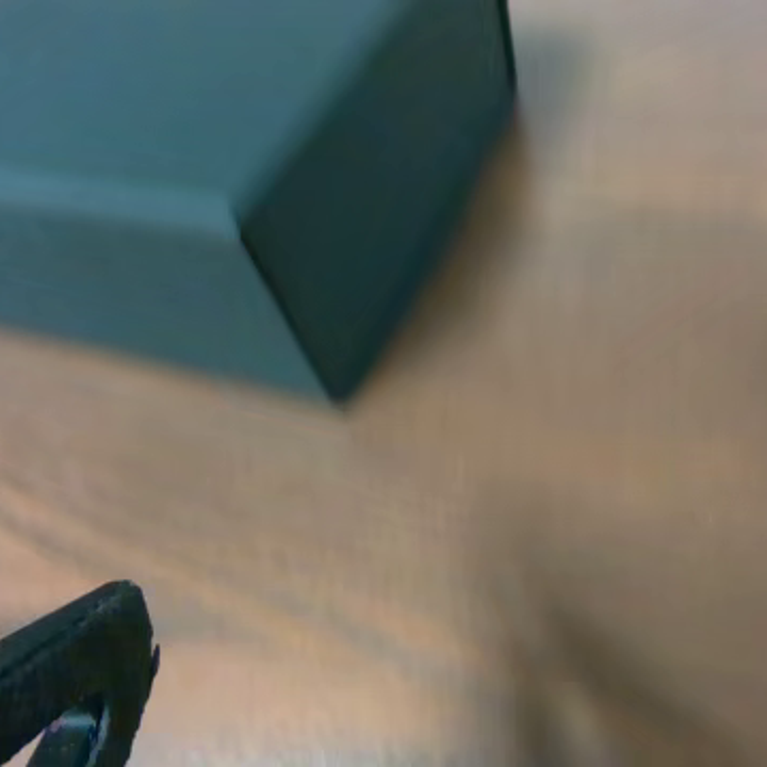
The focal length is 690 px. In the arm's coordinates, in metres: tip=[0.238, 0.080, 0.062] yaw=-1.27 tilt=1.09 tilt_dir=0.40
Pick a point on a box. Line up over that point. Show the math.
Box: pixel (145, 177)
Going straight down, the gripper lands at: (535, 740)
Error right in the picture ≈ -0.082 m
Error up in the picture ≈ 0.113 m
Picture right, in the arm's axes = (cos(yaw), sin(yaw)) = (cos(-1.27), sin(-1.27)) = (0.296, -0.955)
Picture up, in the arm's axes = (-sin(yaw), cos(yaw)) = (0.955, 0.296)
Move = error right · picture right + error up · picture up = -0.082 · (0.296, -0.955) + 0.113 · (0.955, 0.296) = (0.084, 0.112) m
Target = tip + move = (0.238, 0.080) + (0.084, 0.112) = (0.322, 0.192) m
Length of the move = √(0.084² + 0.112²) = 0.140 m
Lined up already (within 0.02 m)? 0.140 ≥ 0.02, so no
